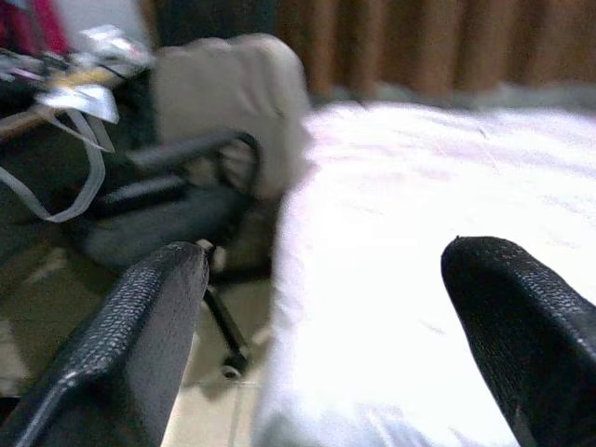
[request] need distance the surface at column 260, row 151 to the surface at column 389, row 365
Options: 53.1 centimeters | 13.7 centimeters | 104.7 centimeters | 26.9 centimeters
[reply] 53.1 centimeters
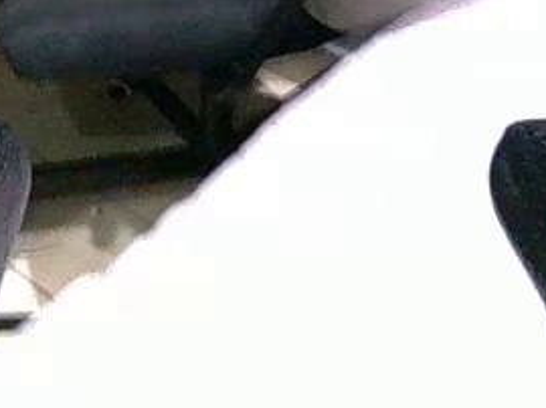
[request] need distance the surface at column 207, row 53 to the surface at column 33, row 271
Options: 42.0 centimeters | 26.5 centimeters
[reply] 42.0 centimeters
